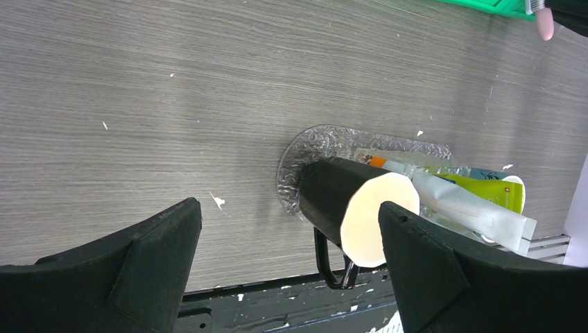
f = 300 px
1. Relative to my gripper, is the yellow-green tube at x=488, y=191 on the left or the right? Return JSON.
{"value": "right"}
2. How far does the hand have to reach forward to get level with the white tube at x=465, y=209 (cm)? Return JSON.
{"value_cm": 6.4}
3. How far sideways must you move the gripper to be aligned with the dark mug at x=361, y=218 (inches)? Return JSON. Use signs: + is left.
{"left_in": -2.2}
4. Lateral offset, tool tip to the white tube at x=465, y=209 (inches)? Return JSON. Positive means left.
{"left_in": -6.3}
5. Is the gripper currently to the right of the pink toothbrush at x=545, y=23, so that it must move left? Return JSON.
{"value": false}
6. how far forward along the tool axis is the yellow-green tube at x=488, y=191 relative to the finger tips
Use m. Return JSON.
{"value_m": 0.080}
